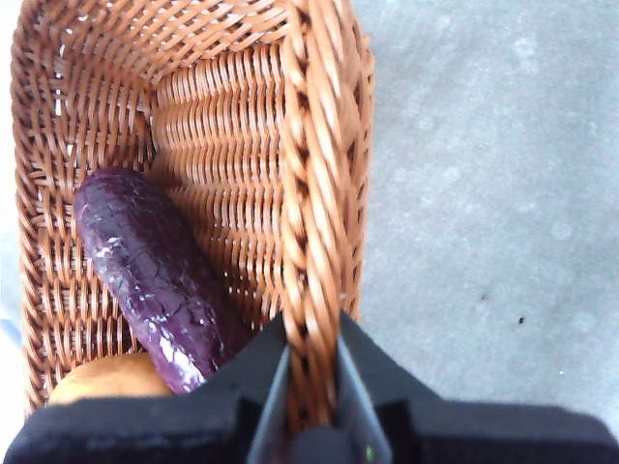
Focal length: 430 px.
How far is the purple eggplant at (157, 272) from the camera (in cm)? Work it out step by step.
True size: about 3.9 cm
Edge pixels: (116, 298), (197, 247)
Size in pixels = sqrt((197 - 116)^2 + (298 - 247)^2) = 96 px
Distance = focal length * true size / size in pixels = 430 * 3.9 / 96 = 17.5 cm
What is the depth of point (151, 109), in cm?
24.5
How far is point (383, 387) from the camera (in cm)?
8.5
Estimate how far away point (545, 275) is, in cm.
26.6
